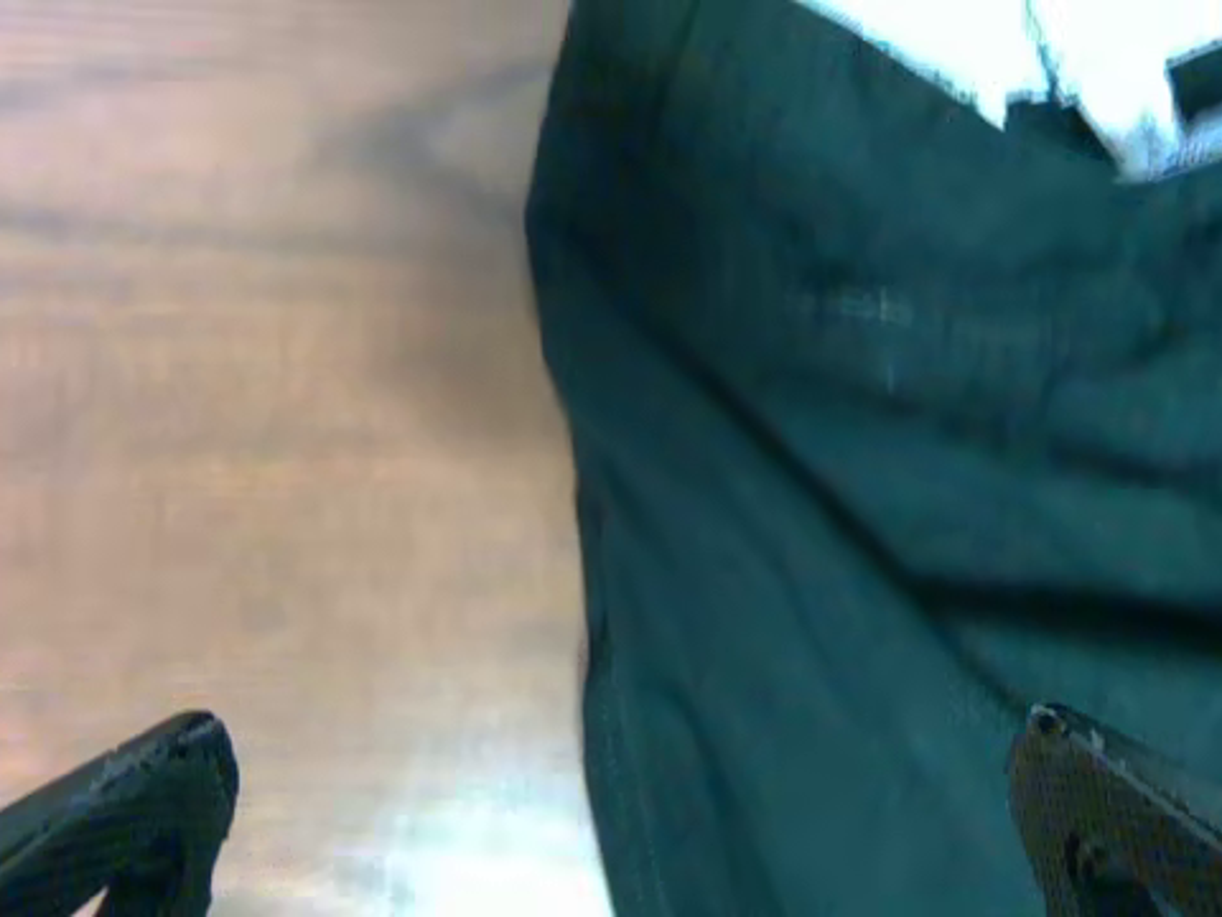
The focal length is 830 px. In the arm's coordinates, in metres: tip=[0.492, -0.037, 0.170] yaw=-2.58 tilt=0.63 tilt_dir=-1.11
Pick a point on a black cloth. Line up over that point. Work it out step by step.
Black cloth: at (1001, 398)
Going straight down, the gripper lands at: (584, 654)
Gap right in the image: about 0.145 m
Gap up in the image: about 0.087 m
Image right, in the arm's axes = (cos(yaw), sin(yaw)) = (cos(-2.58), sin(-2.58)) = (-0.846, -0.533)
Image up, in the arm's axes = (-sin(yaw), cos(yaw)) = (0.533, -0.846)
Move = gap right * image right + gap up * image up = 0.145 * (-0.846, -0.533) + 0.087 * (0.533, -0.846) = (-0.076, -0.151) m
New position = tip + move = (0.492, -0.037) + (-0.076, -0.151) = (0.416, -0.188) m
Length of the move = sqrt((-0.076)^2 + (-0.151)^2) = 0.169 m
Lined up before the move (within 0.02 m)? 0.169 >= 0.02, so no
